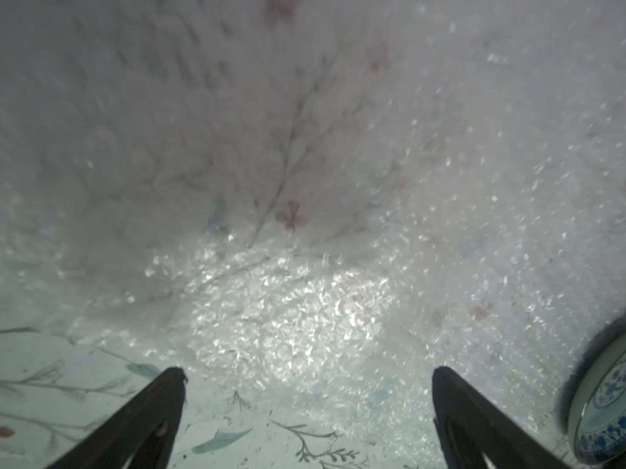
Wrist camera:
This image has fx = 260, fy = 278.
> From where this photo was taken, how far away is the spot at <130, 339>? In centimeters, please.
11.7 centimeters
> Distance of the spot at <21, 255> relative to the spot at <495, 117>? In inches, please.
8.3 inches
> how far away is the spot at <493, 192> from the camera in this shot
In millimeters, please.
141 millimeters
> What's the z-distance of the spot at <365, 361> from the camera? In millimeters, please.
152 millimeters
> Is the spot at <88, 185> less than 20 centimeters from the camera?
yes
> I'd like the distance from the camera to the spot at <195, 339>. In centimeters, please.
12.4 centimeters
